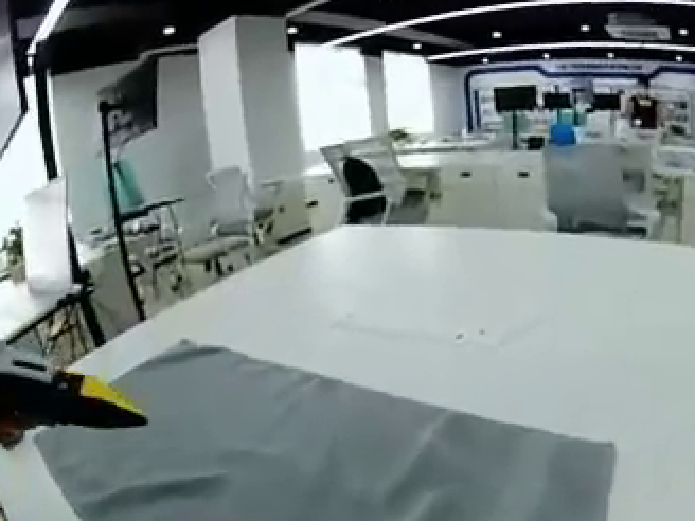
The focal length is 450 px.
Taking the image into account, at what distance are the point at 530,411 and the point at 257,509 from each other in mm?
292

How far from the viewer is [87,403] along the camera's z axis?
23.4cm

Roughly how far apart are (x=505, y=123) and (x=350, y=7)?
256.0 centimetres

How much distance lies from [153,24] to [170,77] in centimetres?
78.7

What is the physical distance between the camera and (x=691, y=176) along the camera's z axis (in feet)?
6.50

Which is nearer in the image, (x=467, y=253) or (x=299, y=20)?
(x=467, y=253)

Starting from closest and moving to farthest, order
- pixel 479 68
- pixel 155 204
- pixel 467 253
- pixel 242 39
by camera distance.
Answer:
pixel 467 253
pixel 155 204
pixel 242 39
pixel 479 68

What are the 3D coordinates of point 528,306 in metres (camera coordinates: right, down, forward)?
(0.285, 0.068, 0.659)

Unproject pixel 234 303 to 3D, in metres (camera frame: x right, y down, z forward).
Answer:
(-0.239, 0.083, 0.913)

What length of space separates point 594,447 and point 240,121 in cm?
458.7

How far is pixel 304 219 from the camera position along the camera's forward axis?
4.58 metres

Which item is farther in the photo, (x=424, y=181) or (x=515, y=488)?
(x=424, y=181)

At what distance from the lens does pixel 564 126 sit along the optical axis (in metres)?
3.13

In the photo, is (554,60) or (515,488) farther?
(554,60)

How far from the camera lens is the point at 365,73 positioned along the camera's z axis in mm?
6312

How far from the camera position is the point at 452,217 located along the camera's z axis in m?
3.08

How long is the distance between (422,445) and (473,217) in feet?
8.89

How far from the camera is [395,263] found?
38.31 inches

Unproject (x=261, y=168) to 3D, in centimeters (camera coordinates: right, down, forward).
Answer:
(-91.7, -97.7, 457.1)

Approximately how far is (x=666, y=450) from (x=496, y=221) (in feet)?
8.70

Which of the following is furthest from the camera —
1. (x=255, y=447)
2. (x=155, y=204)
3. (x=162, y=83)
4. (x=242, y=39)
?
(x=162, y=83)

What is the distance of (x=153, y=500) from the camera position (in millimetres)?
379

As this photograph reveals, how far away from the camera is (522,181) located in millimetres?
2642
